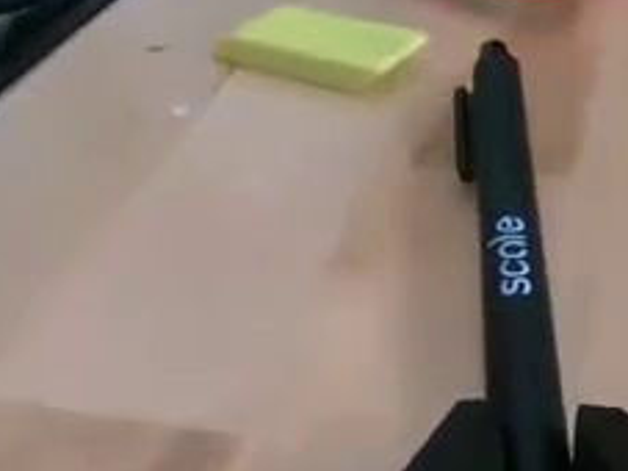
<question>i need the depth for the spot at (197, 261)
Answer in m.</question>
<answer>approximately 0.157 m</answer>
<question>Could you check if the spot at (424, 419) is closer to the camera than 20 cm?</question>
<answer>yes</answer>
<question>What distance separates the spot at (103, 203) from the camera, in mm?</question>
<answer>approximately 176 mm</answer>
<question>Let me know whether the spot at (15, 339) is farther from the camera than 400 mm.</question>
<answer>no</answer>
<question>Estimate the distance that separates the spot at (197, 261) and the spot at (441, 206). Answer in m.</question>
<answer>approximately 0.044 m</answer>
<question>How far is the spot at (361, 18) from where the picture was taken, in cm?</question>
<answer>approximately 23.2 cm</answer>
